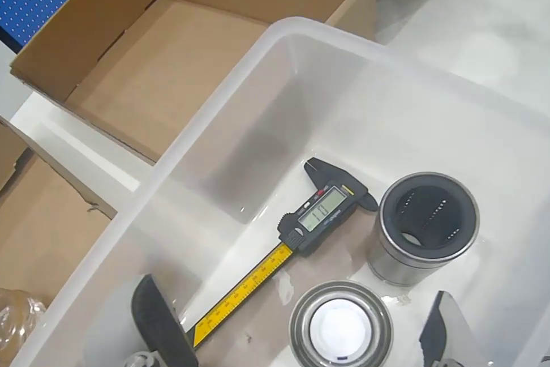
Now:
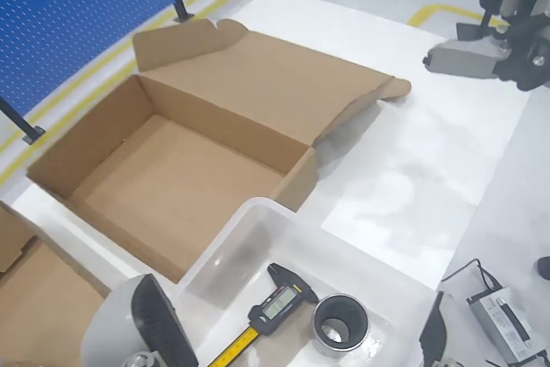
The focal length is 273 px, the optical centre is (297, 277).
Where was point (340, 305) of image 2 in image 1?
[427, 191]
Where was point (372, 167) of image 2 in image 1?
[454, 27]
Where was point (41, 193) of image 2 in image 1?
[38, 105]
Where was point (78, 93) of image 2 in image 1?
hidden
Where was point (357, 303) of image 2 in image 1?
[457, 186]
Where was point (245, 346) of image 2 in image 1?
[275, 270]
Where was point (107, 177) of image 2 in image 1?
[105, 75]
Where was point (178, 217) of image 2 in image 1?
[188, 112]
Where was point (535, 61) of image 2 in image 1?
out of view
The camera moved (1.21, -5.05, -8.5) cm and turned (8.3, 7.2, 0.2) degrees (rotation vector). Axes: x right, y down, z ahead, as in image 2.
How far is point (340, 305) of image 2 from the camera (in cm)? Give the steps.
Match in image 1: (427, 191)
Lens distortion: small
Without the rotation = (427, 191) rotated by (-8.3, -7.2, -0.2) degrees = (383, 236)
Disparity in y = 236 - 305 = -69 px
Pixels from centre = 236 - 277 = -41 px
Depth = (focal length × move down - pixels from centre × move ahead) / disparity = (273 × (-5.05) - (-41) × (-8.5)) / (-69) = (-1378.65 - 348.5) / (-69) = -1727.15 / (-69) = 25.0 cm
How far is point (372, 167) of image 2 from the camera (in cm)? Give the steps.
Match in image 1: (454, 27)
Lens distortion: too large to triangulate
Depth ≈ 38.1 cm
